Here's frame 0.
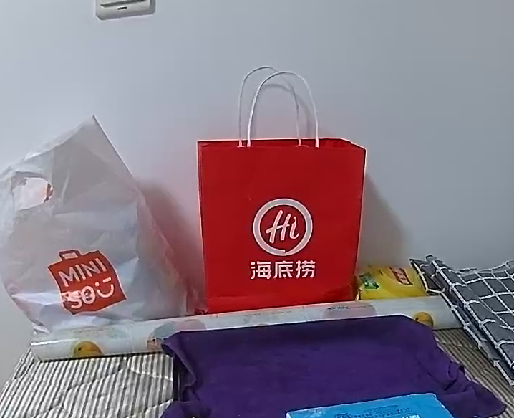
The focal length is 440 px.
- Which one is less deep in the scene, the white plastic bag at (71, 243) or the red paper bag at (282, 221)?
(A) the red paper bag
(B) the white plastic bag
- (B)
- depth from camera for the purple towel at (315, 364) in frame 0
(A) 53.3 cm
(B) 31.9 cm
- (A)
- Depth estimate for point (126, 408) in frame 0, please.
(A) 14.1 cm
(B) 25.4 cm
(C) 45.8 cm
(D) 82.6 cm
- (C)
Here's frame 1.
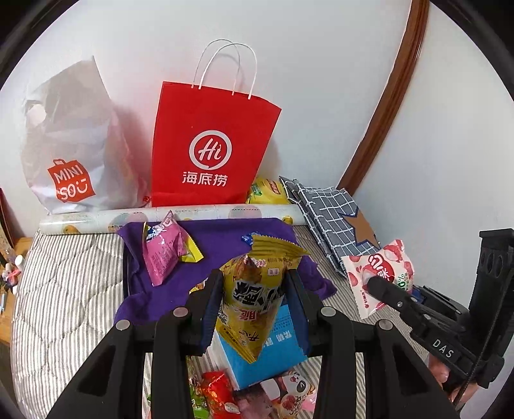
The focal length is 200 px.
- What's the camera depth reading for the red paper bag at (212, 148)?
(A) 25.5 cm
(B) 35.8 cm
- (B)
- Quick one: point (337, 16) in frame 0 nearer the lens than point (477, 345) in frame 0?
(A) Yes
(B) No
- (B)
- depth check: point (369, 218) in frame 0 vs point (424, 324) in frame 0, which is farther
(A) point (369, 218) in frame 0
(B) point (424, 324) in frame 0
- (A)
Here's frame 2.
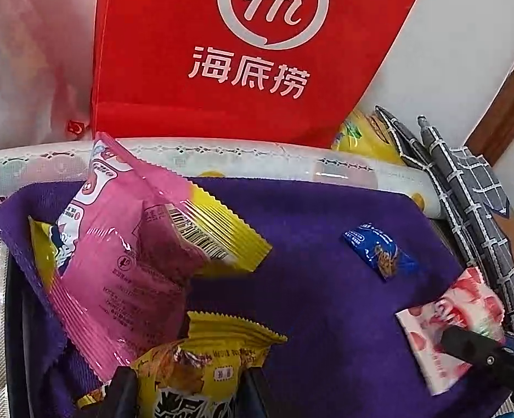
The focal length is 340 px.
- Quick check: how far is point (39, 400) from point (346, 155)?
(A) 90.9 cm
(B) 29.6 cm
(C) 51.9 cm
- (B)
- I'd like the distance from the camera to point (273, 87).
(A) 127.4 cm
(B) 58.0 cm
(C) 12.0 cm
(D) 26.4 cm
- (D)
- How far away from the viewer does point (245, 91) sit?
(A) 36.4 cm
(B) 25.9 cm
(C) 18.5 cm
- (B)
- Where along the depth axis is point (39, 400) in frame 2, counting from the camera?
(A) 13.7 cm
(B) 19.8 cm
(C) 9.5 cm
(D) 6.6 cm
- (C)
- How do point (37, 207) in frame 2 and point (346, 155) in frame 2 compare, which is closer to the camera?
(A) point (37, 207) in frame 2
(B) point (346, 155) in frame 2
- (A)
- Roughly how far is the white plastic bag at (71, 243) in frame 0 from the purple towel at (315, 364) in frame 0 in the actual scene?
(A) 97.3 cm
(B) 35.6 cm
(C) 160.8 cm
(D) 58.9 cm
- (B)
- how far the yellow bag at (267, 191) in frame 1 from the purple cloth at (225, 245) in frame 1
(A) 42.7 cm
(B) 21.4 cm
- (B)
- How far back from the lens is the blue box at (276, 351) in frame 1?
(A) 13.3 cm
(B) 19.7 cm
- (B)
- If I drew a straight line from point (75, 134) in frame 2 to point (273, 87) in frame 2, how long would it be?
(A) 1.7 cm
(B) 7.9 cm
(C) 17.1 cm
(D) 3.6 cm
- (C)
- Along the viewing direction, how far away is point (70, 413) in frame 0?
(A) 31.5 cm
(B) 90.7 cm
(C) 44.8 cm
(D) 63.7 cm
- (C)
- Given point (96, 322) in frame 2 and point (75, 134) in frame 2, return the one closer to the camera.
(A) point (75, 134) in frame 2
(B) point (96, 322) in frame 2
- (B)
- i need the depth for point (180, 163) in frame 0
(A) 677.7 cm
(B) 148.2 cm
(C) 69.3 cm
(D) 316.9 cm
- (C)
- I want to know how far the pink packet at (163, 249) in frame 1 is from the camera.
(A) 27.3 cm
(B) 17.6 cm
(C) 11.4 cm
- (A)
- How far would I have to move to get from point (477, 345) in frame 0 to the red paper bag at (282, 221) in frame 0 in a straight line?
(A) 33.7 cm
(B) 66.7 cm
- (A)
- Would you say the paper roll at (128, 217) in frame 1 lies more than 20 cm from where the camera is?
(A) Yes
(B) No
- (A)
